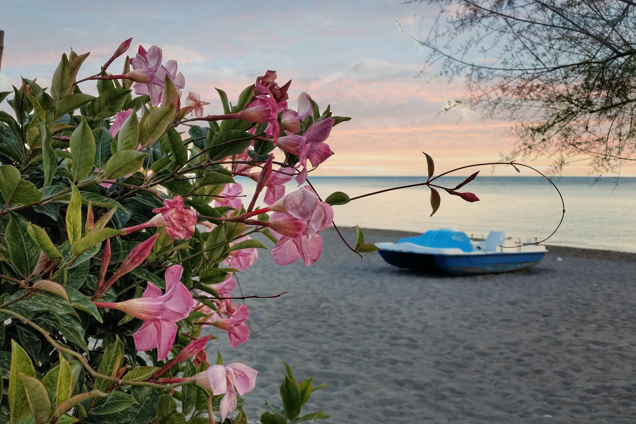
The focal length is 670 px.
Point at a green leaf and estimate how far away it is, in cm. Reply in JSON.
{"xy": [21, 245], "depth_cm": 68.7}
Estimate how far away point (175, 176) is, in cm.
87.5
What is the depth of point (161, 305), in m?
0.681
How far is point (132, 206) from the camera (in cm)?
91.0
